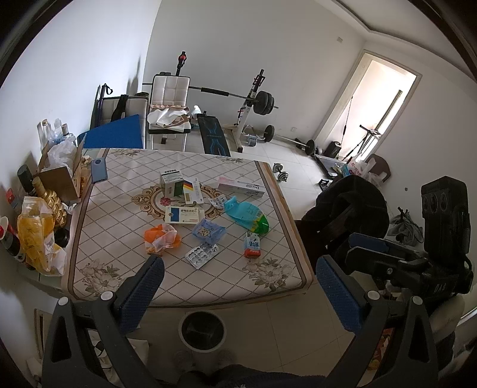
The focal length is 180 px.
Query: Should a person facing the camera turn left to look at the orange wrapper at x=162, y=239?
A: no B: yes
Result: A
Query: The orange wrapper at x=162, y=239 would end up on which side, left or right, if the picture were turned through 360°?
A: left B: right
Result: A
